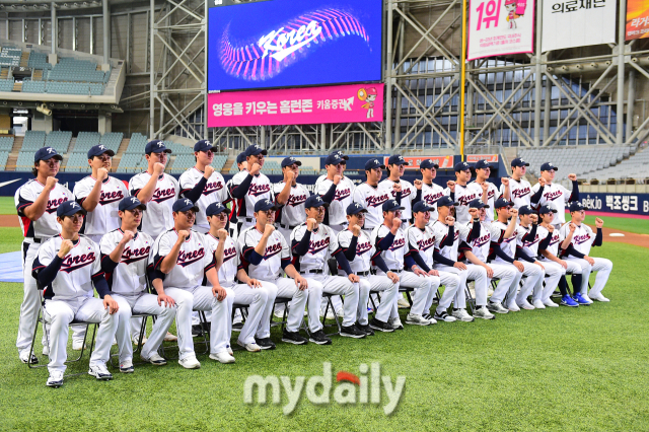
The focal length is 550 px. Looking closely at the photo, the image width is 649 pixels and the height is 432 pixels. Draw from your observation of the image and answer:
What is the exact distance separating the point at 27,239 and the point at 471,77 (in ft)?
97.4

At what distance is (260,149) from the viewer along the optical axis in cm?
688

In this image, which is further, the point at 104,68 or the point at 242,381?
the point at 104,68

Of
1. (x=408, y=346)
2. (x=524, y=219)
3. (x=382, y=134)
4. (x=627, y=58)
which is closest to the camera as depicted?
(x=408, y=346)

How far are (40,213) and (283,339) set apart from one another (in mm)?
2854

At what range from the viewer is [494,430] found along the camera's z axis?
3.96m

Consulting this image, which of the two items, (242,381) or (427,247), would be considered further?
(427,247)

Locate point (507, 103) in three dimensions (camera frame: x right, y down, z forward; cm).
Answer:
(1048, -641, 3169)

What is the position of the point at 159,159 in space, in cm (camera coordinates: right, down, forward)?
(-180, -62, 605)

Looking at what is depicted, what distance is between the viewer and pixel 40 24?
133 feet

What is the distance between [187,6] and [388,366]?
3659 centimetres

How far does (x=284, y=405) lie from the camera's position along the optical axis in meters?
4.37

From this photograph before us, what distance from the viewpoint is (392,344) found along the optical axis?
6223mm

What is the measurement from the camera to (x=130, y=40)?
39.4m

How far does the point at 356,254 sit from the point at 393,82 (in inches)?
1065

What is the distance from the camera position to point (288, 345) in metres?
6.16

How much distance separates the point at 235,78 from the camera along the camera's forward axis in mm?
33594

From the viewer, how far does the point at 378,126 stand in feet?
110

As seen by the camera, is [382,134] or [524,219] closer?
[524,219]

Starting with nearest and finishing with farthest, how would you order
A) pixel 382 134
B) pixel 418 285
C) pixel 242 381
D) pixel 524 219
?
pixel 242 381, pixel 418 285, pixel 524 219, pixel 382 134

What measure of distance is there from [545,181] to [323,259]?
15.0 ft

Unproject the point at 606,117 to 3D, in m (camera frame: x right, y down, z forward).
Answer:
(15.10, -5.29, 29.61)

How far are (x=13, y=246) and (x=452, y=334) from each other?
11758 millimetres
